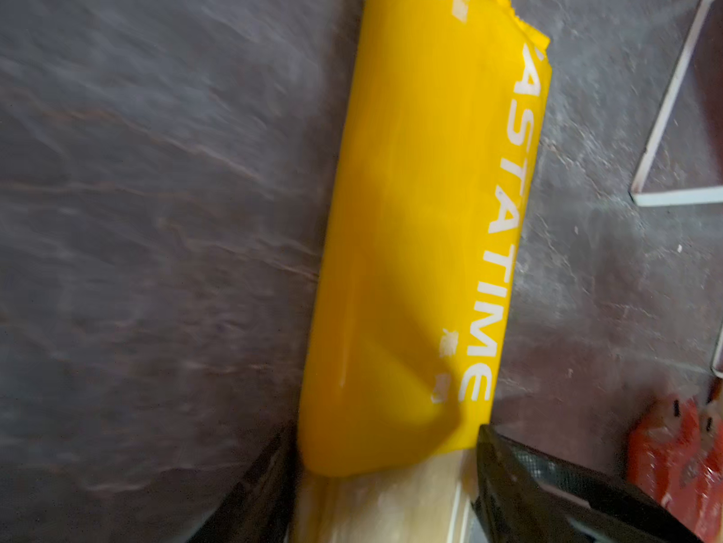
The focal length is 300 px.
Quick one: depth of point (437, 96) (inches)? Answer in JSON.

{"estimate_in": 3.4}

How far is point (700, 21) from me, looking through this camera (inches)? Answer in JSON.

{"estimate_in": 8.7}

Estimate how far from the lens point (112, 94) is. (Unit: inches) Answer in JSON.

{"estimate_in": 3.0}

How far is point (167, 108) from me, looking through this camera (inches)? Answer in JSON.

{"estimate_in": 3.1}

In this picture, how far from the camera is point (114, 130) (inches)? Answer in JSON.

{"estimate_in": 3.0}

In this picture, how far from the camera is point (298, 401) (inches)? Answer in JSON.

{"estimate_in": 4.0}

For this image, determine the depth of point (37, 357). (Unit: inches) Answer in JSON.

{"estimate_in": 2.9}

